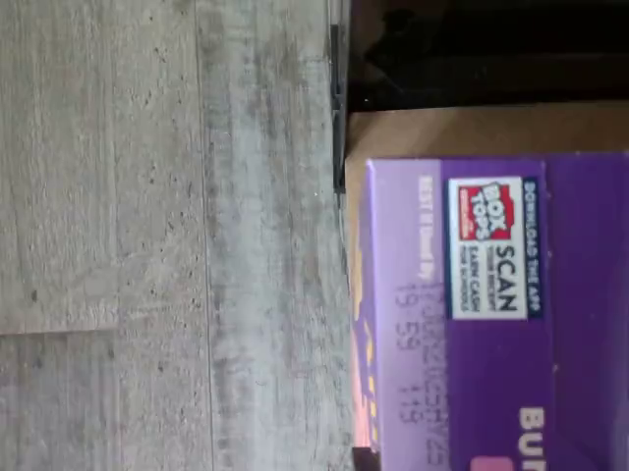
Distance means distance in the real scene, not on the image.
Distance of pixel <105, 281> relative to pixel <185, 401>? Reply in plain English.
Straight line: 3.6 inches.
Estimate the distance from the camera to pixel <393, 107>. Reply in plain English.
About 12.1 inches from the camera.
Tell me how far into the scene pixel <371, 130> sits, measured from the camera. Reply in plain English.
Around 12.1 inches.
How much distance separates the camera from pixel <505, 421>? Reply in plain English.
It's about 4.0 inches away.
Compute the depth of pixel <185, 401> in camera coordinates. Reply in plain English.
Estimated at 14.7 inches.
